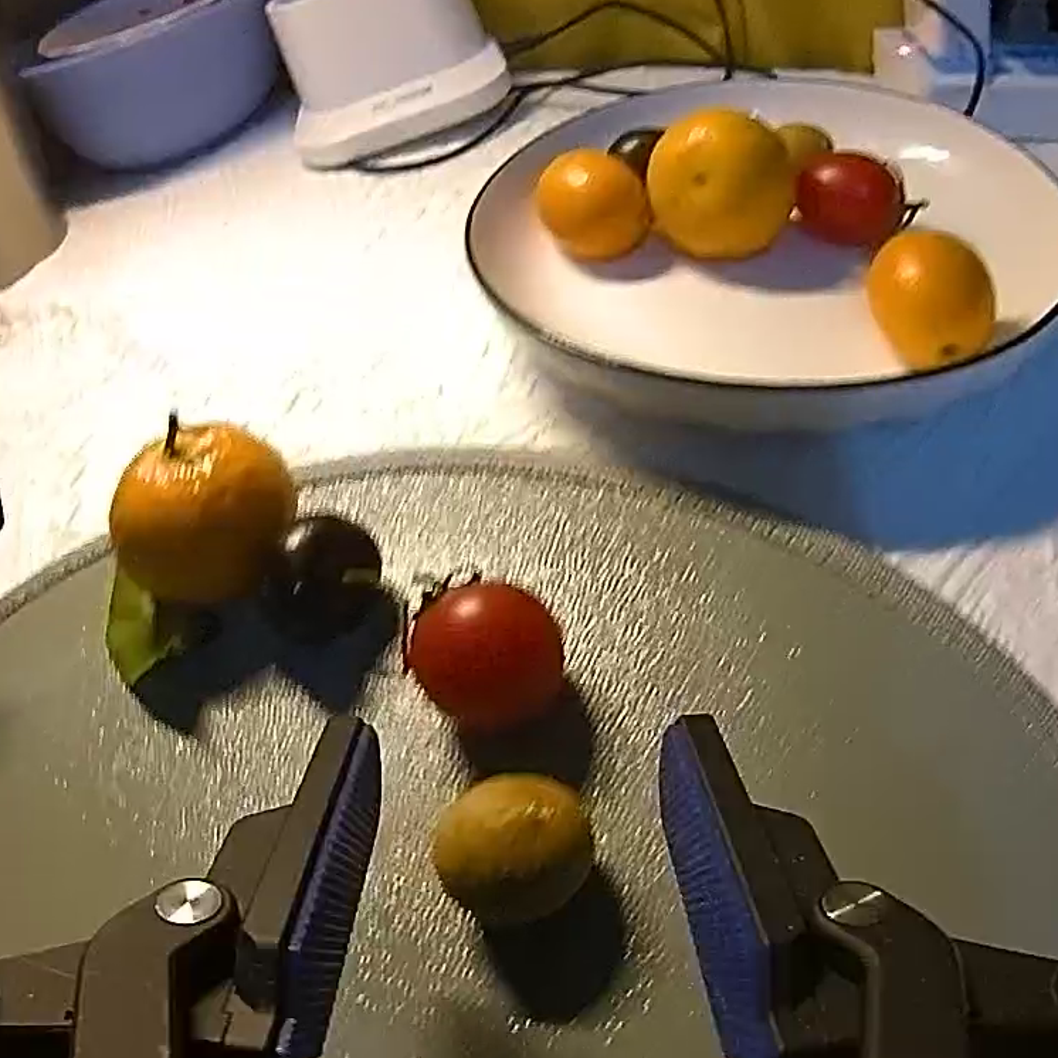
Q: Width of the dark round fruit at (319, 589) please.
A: 23 mm.
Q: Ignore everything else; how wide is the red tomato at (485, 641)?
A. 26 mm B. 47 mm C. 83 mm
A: A
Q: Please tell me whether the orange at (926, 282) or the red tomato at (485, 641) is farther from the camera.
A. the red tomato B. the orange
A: B
